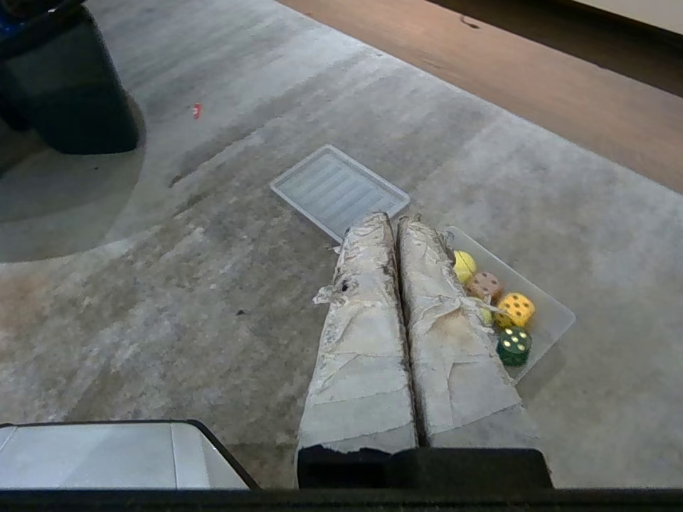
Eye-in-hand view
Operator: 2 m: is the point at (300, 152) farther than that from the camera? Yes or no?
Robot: No.
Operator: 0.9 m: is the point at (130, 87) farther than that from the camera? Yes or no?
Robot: Yes.
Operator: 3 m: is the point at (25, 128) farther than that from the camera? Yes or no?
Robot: No.
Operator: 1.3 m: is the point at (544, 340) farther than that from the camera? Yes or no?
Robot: No.
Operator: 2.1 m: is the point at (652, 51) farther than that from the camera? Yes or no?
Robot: No.
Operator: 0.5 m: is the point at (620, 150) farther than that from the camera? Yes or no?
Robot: Yes.
